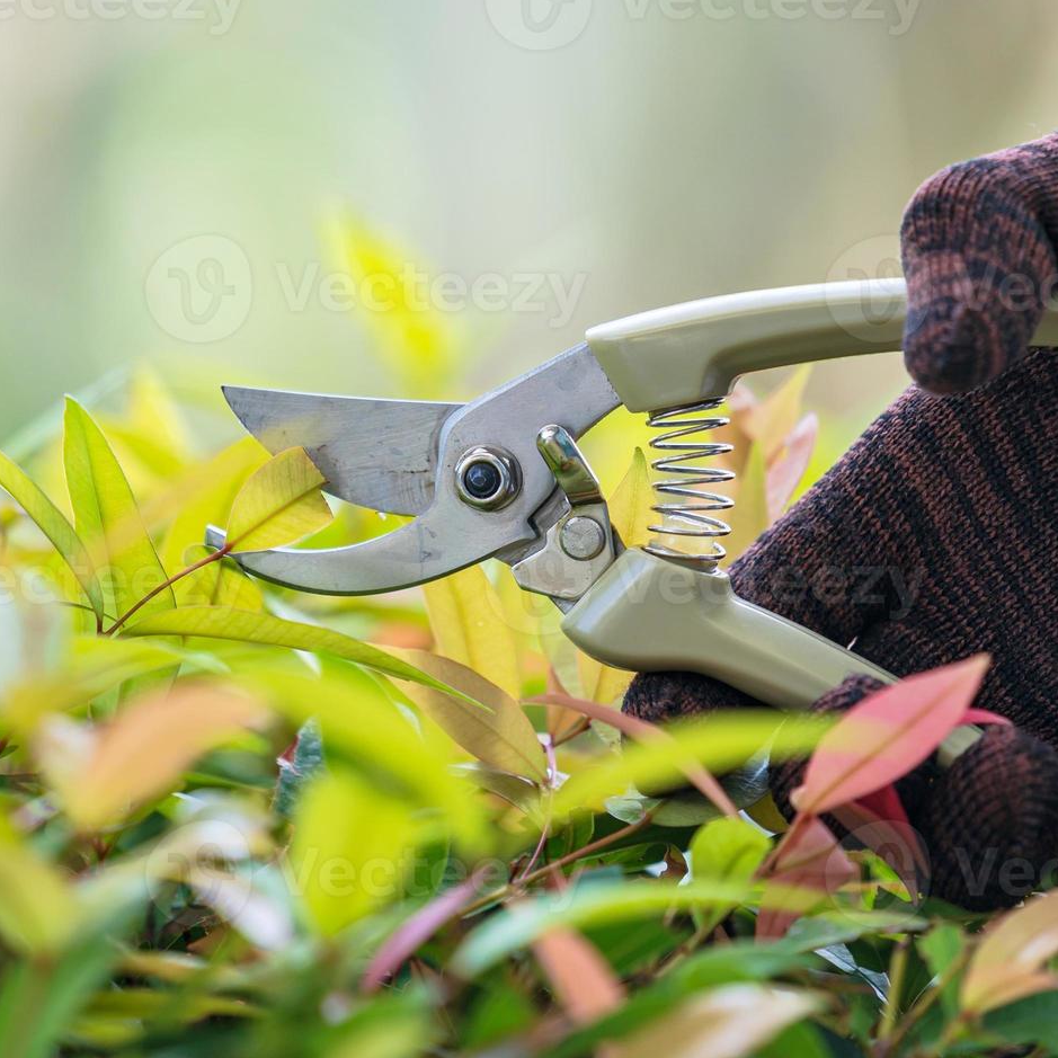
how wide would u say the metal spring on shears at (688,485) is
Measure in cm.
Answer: 1.6
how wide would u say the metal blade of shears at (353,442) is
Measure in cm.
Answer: 2.0
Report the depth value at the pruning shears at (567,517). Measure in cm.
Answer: 30.8
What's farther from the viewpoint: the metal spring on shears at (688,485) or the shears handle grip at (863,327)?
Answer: metal spring on shears
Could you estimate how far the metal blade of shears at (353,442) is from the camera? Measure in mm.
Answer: 313
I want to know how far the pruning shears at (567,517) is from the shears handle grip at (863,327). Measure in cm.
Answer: 6.5
